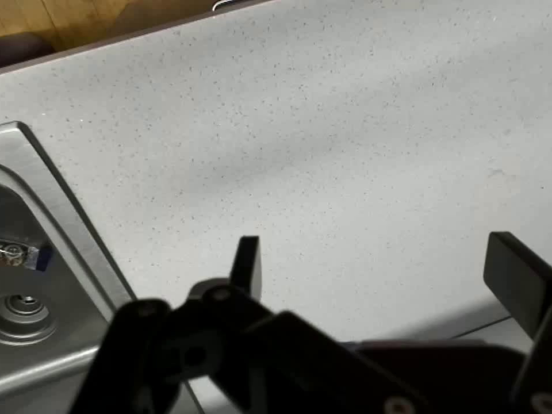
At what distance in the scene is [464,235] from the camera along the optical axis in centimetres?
63.2

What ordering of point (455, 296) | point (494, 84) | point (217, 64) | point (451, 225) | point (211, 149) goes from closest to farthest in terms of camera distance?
point (217, 64) < point (211, 149) < point (494, 84) < point (451, 225) < point (455, 296)

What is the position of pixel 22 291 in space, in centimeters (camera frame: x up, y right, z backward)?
(-12.9, -38.8, -66.3)

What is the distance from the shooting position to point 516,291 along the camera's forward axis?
135 millimetres

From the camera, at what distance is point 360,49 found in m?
0.449

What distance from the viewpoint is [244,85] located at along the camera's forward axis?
0.441 m

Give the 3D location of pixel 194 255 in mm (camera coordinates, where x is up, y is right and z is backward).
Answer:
(-61, -104, -539)

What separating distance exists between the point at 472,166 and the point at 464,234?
12.0 cm

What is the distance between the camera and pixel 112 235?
498 millimetres

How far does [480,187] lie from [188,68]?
43.1 cm

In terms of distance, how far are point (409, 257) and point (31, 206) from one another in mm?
500

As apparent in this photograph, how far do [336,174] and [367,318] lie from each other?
282 mm

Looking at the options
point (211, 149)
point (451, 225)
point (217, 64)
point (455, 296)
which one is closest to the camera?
point (217, 64)

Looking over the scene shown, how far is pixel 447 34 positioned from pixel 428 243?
300mm

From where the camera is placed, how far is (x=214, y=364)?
0.363 feet

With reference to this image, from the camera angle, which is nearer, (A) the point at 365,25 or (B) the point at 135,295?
(A) the point at 365,25

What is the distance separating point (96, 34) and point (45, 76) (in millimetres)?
885

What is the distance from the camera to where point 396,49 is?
1.506ft

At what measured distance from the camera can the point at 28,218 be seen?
601 mm

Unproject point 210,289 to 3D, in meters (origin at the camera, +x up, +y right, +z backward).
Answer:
(-0.023, -0.018, -0.118)

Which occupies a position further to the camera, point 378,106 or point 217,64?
point 378,106

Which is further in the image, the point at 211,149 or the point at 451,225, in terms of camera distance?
the point at 451,225

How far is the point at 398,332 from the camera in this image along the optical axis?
718 mm
